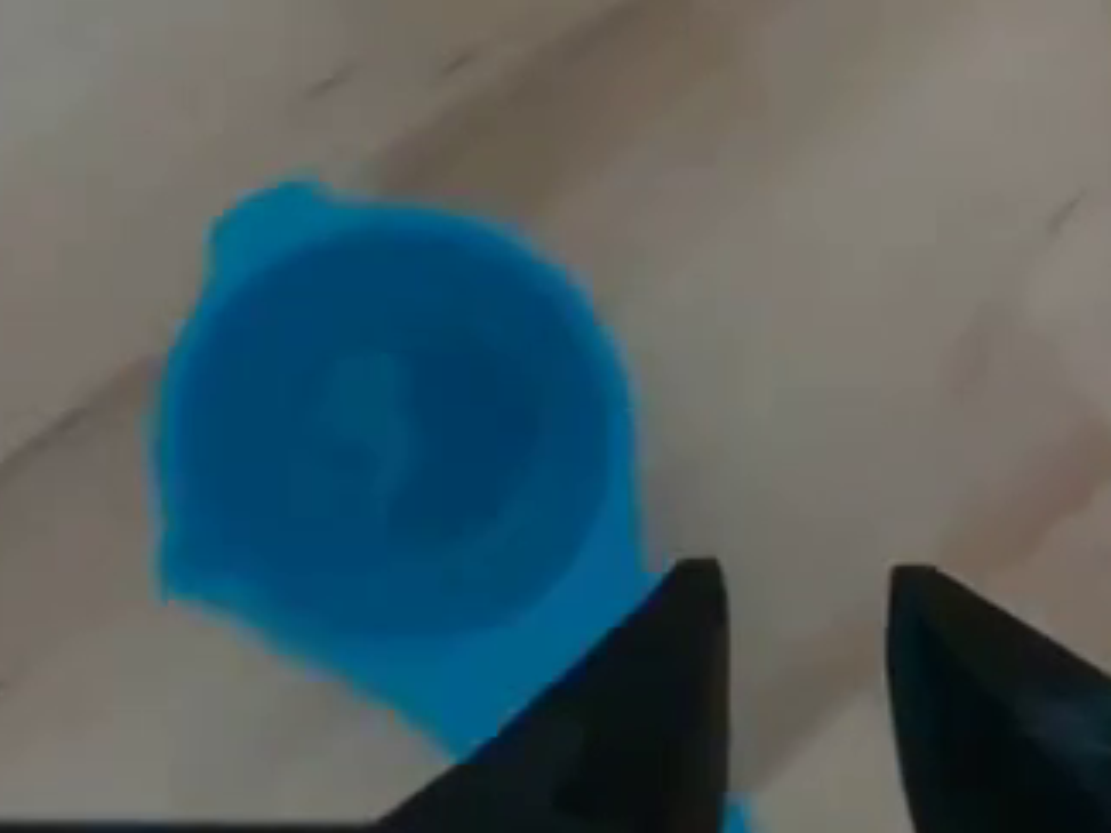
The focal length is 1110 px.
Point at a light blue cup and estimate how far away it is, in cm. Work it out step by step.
Pixel: (392, 426)
Edge pixels: (294, 652), (526, 243)
Span in pixels = √((526 − 294)² + (652 − 243)²) = 470 px
True span ≈ 7.4 cm
Distance from the camera = focal length × true span ÷ span in pixels = 1110 × 7.4 ÷ 470 = 17.5 cm
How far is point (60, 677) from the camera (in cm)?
20.3
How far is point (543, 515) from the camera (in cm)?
18.7
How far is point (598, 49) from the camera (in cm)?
21.6
